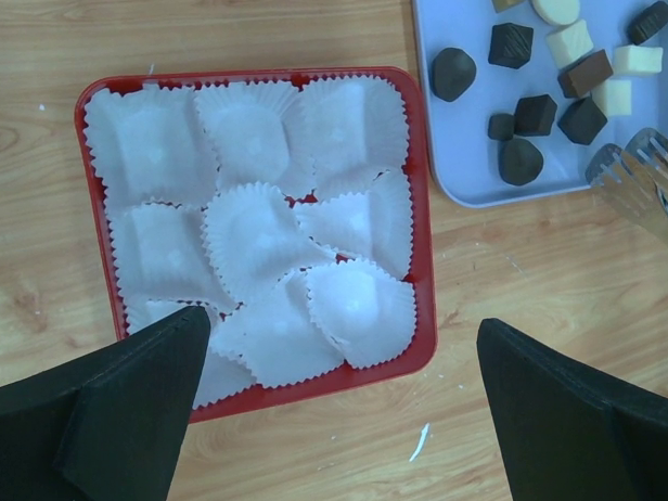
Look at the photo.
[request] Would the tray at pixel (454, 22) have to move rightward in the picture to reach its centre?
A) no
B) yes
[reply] A) no
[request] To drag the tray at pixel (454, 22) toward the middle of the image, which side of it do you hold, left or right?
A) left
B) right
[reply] A) left
